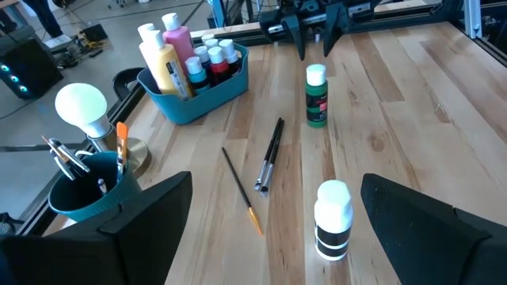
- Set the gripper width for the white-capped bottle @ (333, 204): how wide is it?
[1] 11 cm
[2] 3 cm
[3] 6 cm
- 2
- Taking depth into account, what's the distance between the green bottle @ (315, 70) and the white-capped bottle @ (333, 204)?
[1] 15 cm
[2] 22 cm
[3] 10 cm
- 2
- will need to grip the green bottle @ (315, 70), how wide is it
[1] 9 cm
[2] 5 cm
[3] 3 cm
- 3
